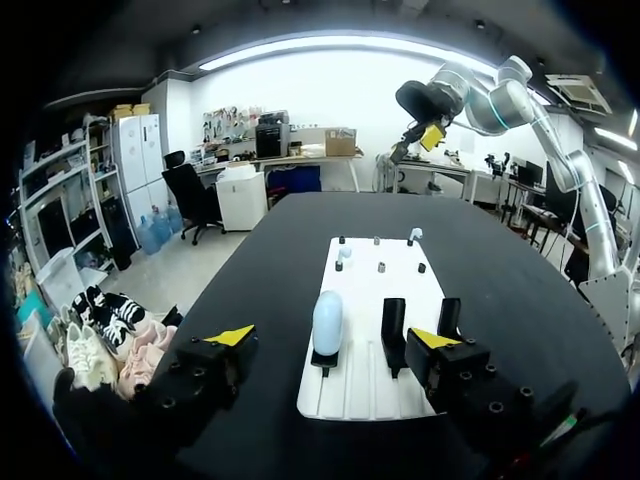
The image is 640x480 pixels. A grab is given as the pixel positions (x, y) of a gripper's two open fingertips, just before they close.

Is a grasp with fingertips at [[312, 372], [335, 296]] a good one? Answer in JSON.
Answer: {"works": true}

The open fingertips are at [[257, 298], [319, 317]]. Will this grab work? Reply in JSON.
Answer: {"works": false, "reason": "finger_hits_object"}

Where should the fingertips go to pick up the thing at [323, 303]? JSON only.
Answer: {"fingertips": [[302, 331], [354, 337]]}

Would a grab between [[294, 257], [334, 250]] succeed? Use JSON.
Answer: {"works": false, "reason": "misses"}

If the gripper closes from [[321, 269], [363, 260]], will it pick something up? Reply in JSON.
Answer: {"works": true}

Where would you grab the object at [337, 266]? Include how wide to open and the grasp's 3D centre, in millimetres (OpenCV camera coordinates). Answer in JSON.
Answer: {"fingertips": [[331, 264], [355, 265]], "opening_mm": 34, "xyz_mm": [12, 18, 294]}

